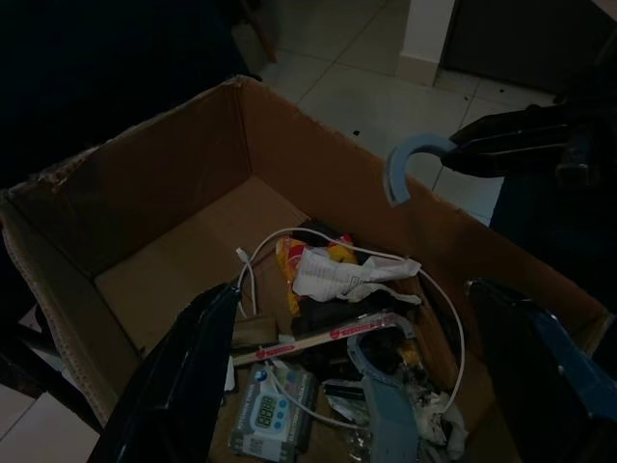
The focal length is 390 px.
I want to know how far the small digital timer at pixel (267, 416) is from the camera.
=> 39.2 cm
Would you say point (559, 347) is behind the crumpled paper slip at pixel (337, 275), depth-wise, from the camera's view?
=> no
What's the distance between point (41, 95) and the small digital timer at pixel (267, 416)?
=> 39.1 cm
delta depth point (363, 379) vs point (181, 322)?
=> 27.5 cm
